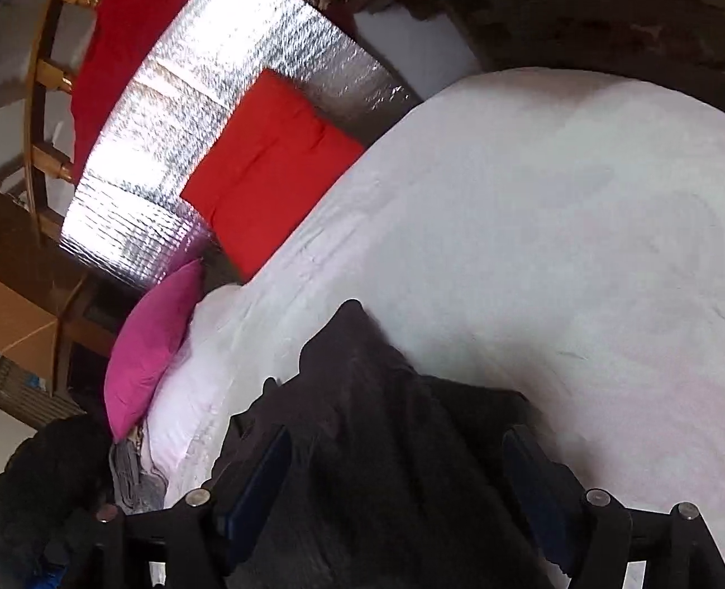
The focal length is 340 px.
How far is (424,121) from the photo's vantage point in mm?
474

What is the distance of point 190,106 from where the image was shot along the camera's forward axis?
2.275 ft

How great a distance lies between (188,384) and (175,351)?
0.070 m

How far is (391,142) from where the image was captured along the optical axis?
20.38 inches

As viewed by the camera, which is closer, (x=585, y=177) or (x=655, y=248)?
(x=655, y=248)

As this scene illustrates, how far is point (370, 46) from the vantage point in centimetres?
68.1

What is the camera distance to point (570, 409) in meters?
0.142

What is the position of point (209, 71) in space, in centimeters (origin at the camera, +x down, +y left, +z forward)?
(-55.1, 37.9, 65.0)

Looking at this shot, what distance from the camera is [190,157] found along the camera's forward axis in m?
0.774

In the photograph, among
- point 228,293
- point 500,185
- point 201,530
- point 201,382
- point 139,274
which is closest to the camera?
point 201,530

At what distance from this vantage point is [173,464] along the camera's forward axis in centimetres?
65.0

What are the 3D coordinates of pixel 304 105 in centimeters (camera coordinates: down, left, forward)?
(-41.5, 13.2, 66.6)

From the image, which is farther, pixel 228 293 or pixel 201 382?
pixel 228 293

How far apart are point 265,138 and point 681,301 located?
2.488 feet

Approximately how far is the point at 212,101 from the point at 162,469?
905 millimetres

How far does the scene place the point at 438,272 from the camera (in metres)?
0.267

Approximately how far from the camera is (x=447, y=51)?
717 millimetres

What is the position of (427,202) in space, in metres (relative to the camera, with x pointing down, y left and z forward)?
(-0.092, -0.062, 0.328)

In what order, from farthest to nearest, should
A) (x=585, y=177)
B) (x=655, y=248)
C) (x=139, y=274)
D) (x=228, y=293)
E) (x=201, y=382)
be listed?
(x=139, y=274) → (x=228, y=293) → (x=201, y=382) → (x=585, y=177) → (x=655, y=248)

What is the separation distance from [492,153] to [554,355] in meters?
0.214

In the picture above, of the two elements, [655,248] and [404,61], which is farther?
[404,61]

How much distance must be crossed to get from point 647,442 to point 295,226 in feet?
2.117

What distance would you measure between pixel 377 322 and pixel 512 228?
135mm
